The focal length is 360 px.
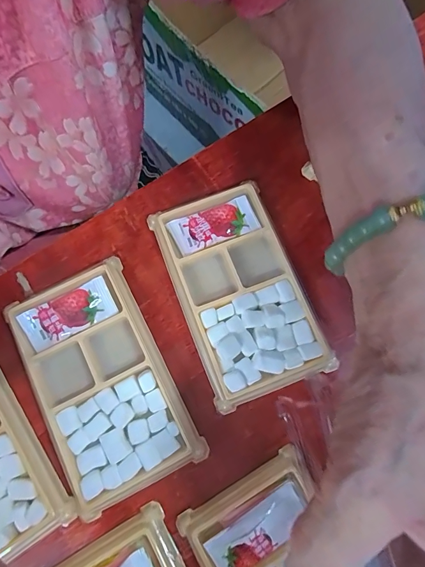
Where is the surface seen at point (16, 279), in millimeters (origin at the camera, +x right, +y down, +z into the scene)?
(-132, -3, 243)

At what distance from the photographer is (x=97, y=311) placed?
0.228 m

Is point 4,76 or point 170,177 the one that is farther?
point 170,177

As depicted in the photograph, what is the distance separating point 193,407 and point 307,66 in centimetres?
20.8

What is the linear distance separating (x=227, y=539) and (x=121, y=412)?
0.090 m

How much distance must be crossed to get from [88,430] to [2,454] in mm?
48

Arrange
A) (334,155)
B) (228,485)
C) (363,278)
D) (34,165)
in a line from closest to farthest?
(363,278), (334,155), (228,485), (34,165)

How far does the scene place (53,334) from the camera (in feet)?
0.738

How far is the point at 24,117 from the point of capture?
0.219 meters

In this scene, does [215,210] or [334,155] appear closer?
[334,155]

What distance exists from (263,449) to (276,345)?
6.3 cm

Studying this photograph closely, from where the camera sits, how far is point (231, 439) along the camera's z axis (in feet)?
0.714

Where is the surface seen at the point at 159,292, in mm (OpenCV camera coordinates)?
(-36, 6, 239)

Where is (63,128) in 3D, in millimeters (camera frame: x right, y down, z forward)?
(-99, -103, 239)

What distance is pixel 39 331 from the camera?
8.92 inches

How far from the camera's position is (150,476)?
20.6 centimetres

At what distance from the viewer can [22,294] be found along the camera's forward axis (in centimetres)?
24.0

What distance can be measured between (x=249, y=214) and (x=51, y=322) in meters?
0.146

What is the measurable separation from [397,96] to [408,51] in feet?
0.114

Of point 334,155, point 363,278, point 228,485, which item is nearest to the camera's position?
point 363,278

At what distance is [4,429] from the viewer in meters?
0.209

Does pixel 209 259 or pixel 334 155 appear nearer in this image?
pixel 334 155

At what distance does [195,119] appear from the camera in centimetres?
63.4
